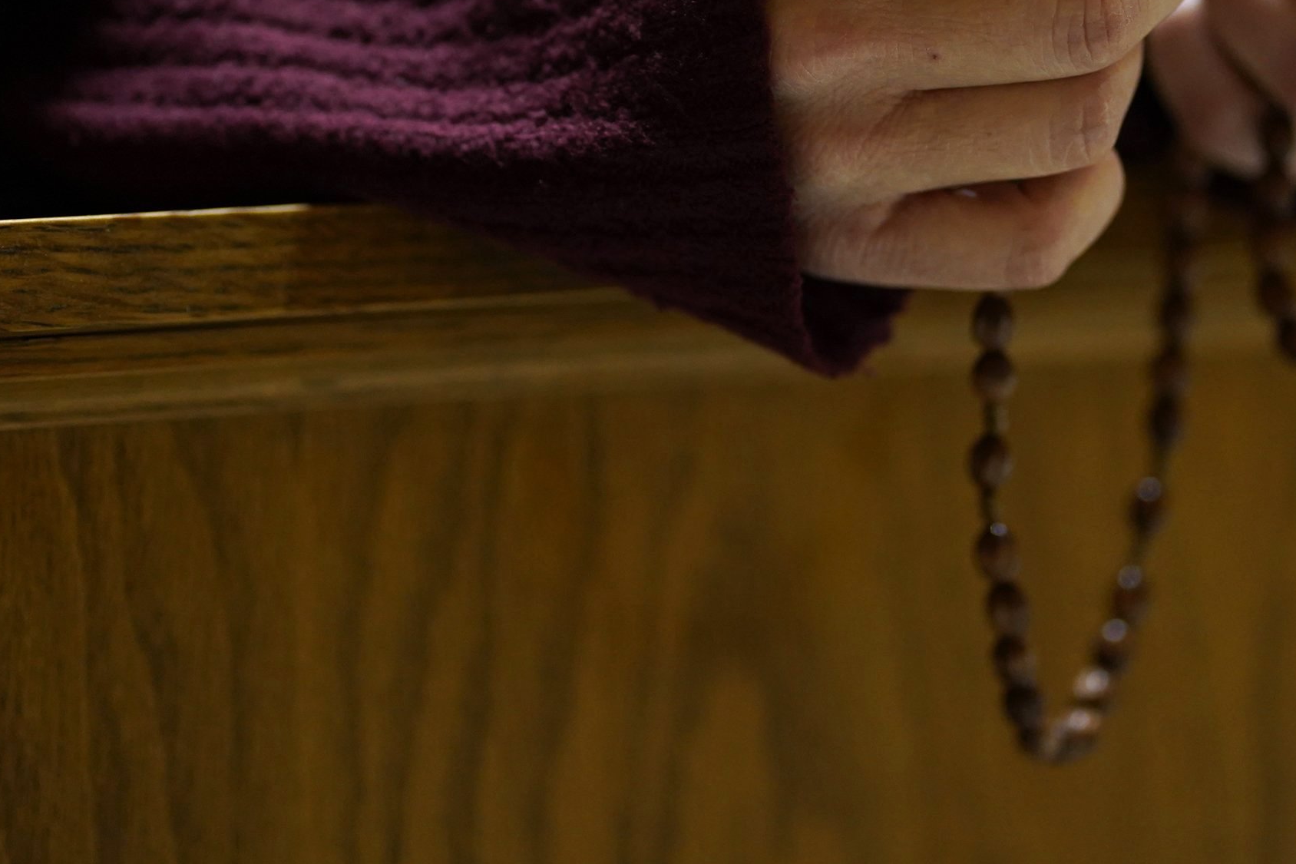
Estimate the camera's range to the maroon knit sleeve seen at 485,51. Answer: 314 millimetres or so.
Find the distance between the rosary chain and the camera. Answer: 368 millimetres from the camera.
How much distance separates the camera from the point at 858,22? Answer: 283 millimetres from the camera.
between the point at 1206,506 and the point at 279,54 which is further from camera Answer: The point at 1206,506 is deeper.
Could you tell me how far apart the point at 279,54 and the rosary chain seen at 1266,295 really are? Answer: Looks like 191 millimetres.
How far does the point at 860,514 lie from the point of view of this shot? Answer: Close to 372 millimetres.
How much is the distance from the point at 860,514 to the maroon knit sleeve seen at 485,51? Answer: That's roughly 123 millimetres.
